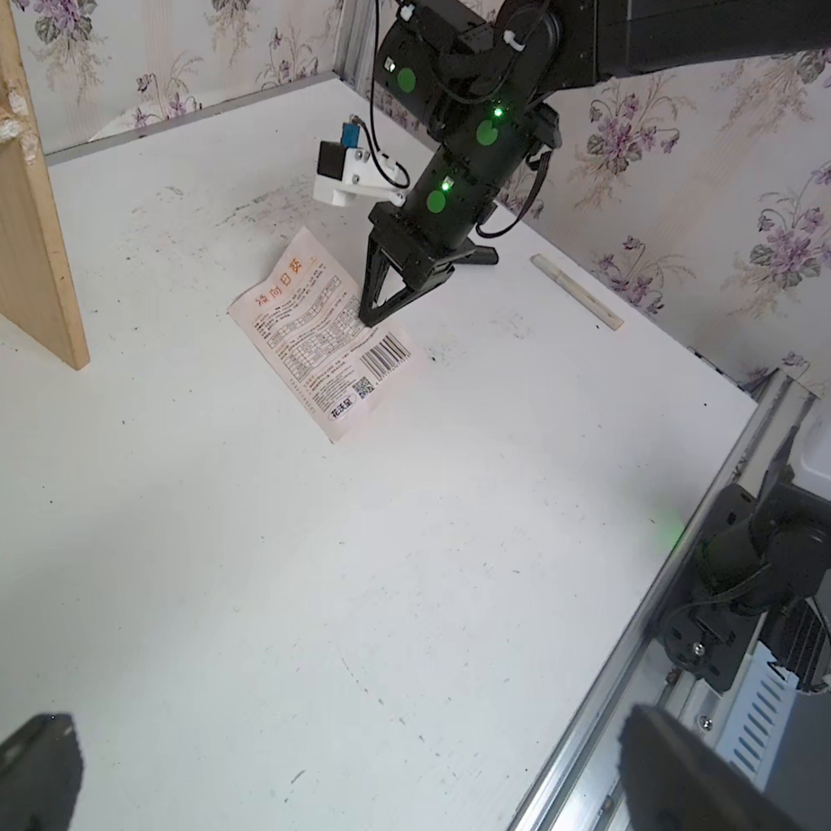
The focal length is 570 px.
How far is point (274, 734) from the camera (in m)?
0.370
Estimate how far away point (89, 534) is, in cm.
41.3
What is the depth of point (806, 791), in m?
0.424
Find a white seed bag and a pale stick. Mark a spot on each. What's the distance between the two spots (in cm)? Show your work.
White seed bag: at (324, 335), depth ≈ 56.2 cm
Pale stick: at (578, 293), depth ≈ 68.8 cm
Gap across the image ≈ 30.8 cm
Depth gap = 68.8 - 56.2 = 12.6 cm
Total distance = sqrt(gap across the image^2 + depth gap^2) = sqrt(30.8^2 + 12.6^2) = 33.3 cm
